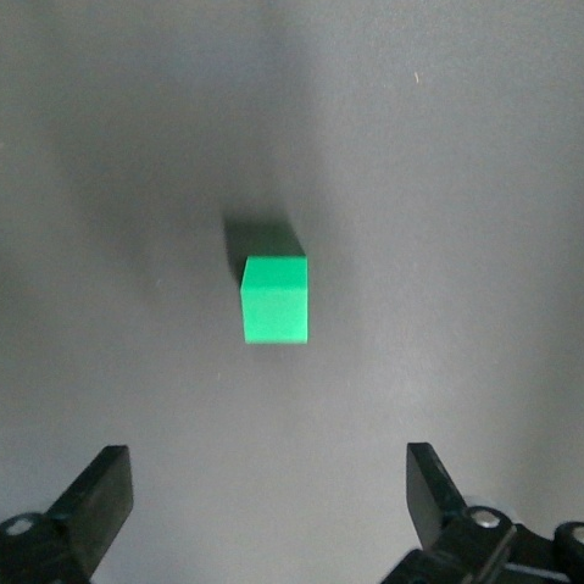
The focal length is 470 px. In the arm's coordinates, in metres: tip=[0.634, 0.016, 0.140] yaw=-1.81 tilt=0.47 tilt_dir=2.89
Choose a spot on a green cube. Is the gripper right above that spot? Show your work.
Green cube: pixel (274, 298)
Going straight down, the gripper lands at: (280, 306)
Offset right in the image ≈ -0.002 m
Offset up in the image ≈ 0.005 m
Image right, in the arm's axes = (cos(yaw), sin(yaw)) = (cos(-1.81), sin(-1.81)) = (-0.237, -0.972)
Image up, in the arm's axes = (-sin(yaw), cos(yaw)) = (0.972, -0.237)
Move = offset right · image right + offset up · image up = -0.002 · (-0.237, -0.972) + 0.005 · (0.972, -0.237) = (0.005, 0.001) m
Target = tip + move = (0.634, 0.016) + (0.005, 0.001) = (0.639, 0.017) m
Distance to move = √(0.005² + 0.001²) = 0.005 m
Lined up (within 0.02 m)? 0.005 < 0.02, so yes
